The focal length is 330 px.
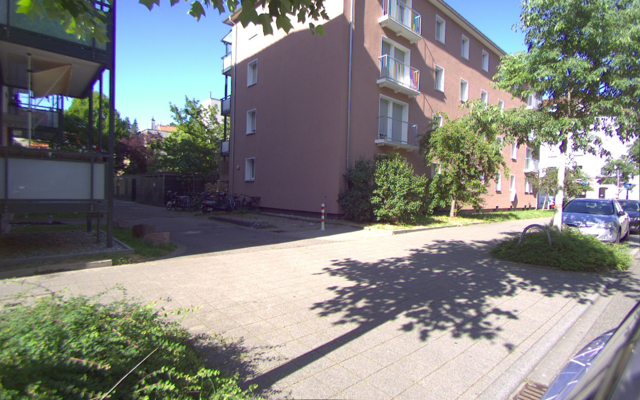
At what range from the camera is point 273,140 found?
18072 millimetres

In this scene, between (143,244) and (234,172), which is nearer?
(143,244)

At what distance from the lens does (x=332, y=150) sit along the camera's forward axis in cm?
1460

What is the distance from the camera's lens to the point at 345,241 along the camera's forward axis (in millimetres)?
9453

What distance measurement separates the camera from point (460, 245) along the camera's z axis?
9308 millimetres

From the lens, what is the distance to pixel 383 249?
27.1 feet

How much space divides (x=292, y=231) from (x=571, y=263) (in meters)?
7.34

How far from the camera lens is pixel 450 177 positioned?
1537 centimetres

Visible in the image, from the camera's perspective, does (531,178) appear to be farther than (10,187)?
Yes

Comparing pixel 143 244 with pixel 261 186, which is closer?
pixel 143 244

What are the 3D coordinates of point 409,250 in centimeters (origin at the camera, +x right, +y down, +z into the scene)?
(234, 131, 827)

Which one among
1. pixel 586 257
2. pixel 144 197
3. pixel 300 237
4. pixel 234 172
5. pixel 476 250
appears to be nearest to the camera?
pixel 586 257

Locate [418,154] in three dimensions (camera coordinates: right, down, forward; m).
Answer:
(5.66, -2.24, 18.28)

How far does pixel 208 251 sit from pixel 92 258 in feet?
7.16

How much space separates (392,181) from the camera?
1274cm

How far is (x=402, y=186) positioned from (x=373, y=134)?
3974 millimetres

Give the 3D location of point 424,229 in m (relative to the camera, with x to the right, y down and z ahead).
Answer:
(4.19, 1.21, 12.69)

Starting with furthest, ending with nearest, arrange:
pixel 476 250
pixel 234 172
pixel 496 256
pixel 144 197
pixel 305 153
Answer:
pixel 144 197 → pixel 234 172 → pixel 305 153 → pixel 476 250 → pixel 496 256

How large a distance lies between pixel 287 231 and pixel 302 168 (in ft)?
18.3

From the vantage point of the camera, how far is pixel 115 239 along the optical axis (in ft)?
25.6

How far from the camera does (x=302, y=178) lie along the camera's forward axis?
52.8 ft

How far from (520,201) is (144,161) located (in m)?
45.6

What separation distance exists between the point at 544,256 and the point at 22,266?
9903 mm
